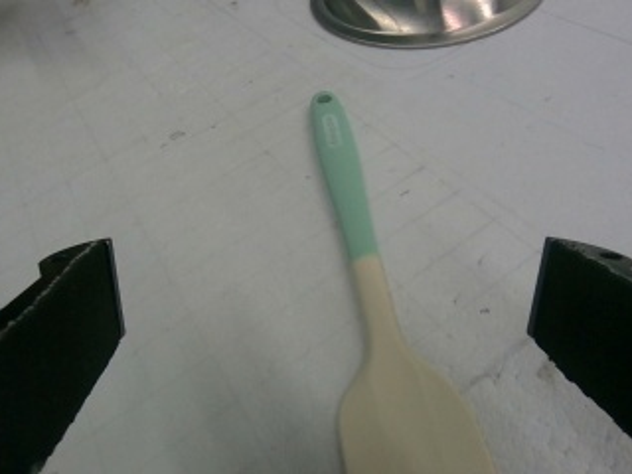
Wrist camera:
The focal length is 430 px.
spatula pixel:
374,326
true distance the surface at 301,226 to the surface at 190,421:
3.4 inches.
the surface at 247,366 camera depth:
5.8 inches.
